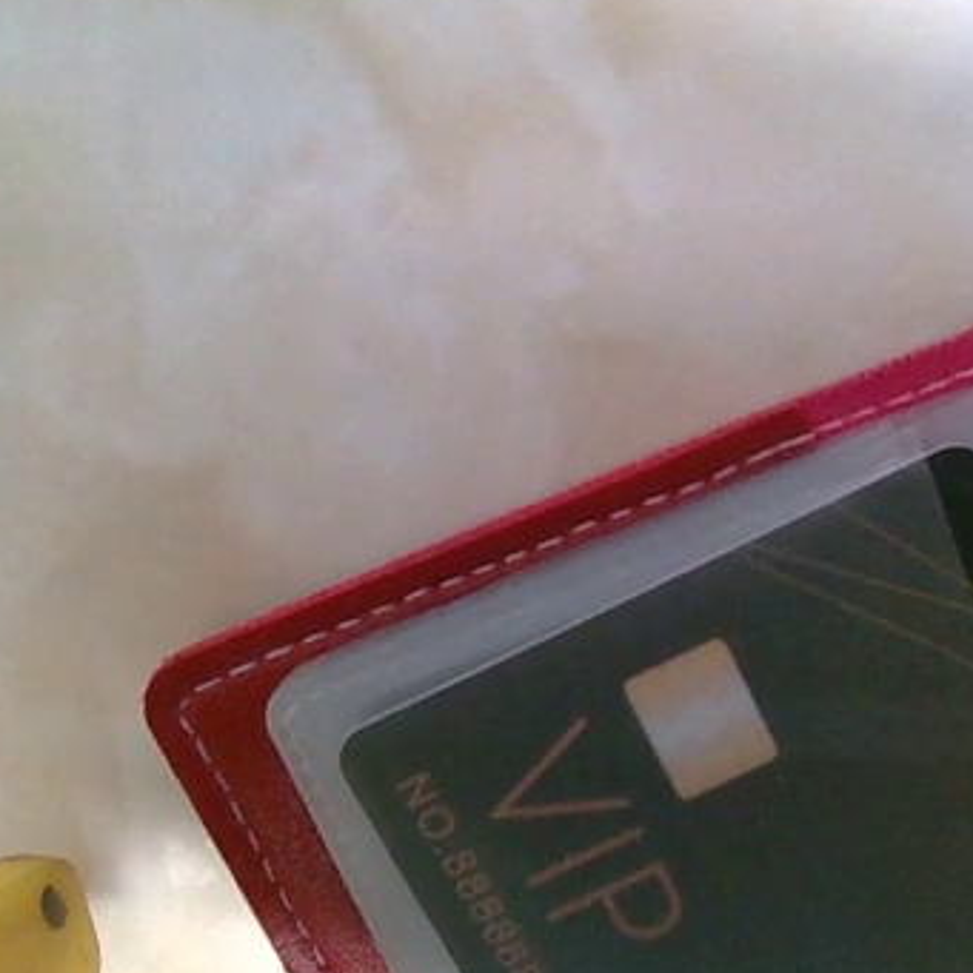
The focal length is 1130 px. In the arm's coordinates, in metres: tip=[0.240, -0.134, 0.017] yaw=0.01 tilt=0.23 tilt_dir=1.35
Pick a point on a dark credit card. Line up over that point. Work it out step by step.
Dark credit card: pixel (743, 820)
Going straight down, the gripper lands at: (650, 924)
Gap right in the image: about 0.008 m
Gap up in the image: about 0.011 m
Image right, in the arm's axes = (cos(yaw), sin(yaw)) = (cos(0.01), sin(0.01)) = (1.000, 0.010)
Image up, in the arm's axes = (-sin(yaw), cos(yaw)) = (-0.010, 1.000)
Move = gap right * image right + gap up * image up = 0.008 * (1.000, 0.010) + 0.011 * (-0.010, 1.000) = (0.008, 0.011) m
New position = tip + move = (0.240, -0.134) + (0.008, 0.011) = (0.248, -0.123) m
Length of the move = sqrt(0.008^2 + 0.011^2) = 0.014 m
Lined up already (within 0.02 m)? 0.014 < 0.02, so yes
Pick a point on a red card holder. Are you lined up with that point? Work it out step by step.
Red card holder: pixel (286, 820)
Going straight down, the gripper lands at: (650, 924)
Gap right in the image: about -0.030 m
Gap up in the image: about 0.008 m
Image right, in the arm's axes = (cos(yaw), sin(yaw)) = (cos(0.01), sin(0.01)) = (1.000, 0.010)
Image up, in the arm's axes = (-sin(yaw), cos(yaw)) = (-0.010, 1.000)
Move = gap right * image right + gap up * image up = -0.030 * (1.000, 0.010) + 0.008 * (-0.010, 1.000) = (-0.030, 0.008) m
New position = tip + move = (0.240, -0.134) + (-0.030, 0.008) = (0.210, -0.126) m
Length of the move = sqrt((-0.030)^2 + 0.008^2) = 0.031 m
Lined up (within 0.02 m)? 0.031 >= 0.02, so no
